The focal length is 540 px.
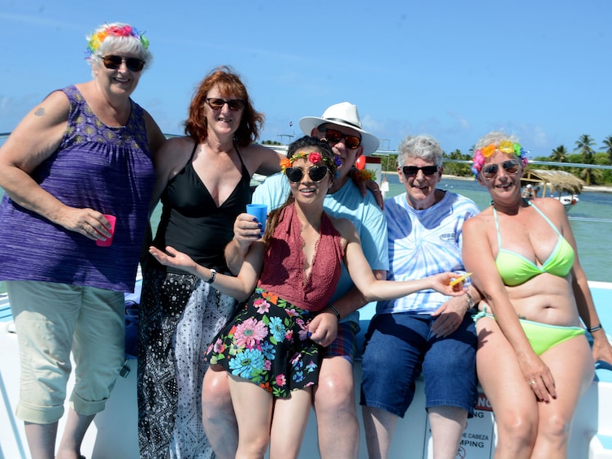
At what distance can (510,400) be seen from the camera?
2.22 m

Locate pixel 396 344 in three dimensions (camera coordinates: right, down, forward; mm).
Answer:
(421, 536, 2524)

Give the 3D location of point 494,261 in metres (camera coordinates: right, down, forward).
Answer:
(0.89, 0.15, 2.55)

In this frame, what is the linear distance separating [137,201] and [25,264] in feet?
1.76

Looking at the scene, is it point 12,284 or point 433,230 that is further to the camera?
point 433,230

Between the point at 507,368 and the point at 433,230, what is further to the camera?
the point at 433,230

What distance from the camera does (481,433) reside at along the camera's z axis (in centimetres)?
255

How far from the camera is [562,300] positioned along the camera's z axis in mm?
2482

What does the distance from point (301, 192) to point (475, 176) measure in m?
0.95

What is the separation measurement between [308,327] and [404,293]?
451mm

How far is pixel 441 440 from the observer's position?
235 centimetres

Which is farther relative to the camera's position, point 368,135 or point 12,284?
point 368,135

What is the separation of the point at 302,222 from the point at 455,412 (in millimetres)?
1089

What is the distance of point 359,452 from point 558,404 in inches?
38.3

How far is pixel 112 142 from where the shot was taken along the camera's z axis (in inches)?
94.3

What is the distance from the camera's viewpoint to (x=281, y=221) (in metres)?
2.61

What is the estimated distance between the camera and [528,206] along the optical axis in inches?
107

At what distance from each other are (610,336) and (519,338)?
1231 millimetres

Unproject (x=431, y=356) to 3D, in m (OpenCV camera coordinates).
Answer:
(0.57, 0.58, 2.48)

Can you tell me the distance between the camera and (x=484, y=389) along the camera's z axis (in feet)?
7.77

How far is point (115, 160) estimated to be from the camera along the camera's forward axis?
238cm
